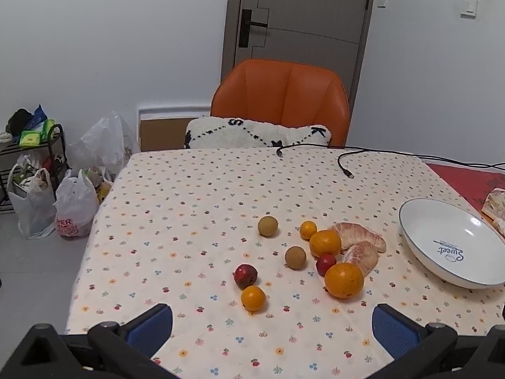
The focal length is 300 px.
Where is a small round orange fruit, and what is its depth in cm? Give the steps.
Position in the image: (343, 279)
Endpoints: (324, 280), (363, 280)
Span in the image = 363 - 324 = 39 px
Real span: about 4.3 cm
Depth = focal length * real span / span in the image = 300 * 4.3 / 39 = 33.1 cm
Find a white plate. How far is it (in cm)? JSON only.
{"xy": [450, 240], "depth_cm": 44.2}
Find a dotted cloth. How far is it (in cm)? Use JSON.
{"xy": [173, 229], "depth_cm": 39.3}
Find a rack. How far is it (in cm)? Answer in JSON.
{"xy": [56, 171], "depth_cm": 140.7}
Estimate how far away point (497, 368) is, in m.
0.06
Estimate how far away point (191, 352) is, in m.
0.26
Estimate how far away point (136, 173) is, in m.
0.50
